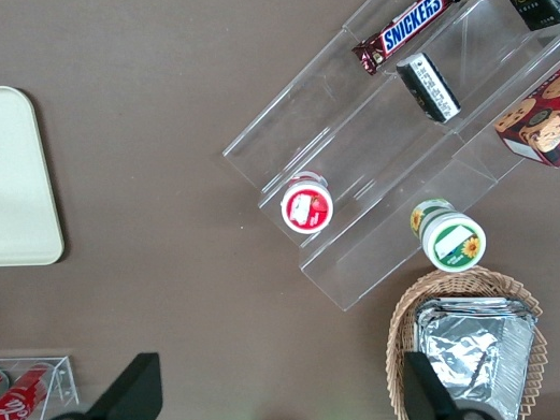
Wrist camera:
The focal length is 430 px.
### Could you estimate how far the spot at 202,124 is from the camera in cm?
Around 59.0 cm.

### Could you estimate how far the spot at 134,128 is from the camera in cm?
Around 59.7 cm.

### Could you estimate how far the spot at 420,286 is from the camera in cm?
Around 59.5 cm.

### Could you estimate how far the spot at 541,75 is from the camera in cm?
Around 49.5 cm.

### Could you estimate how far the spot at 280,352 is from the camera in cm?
Around 68.0 cm.

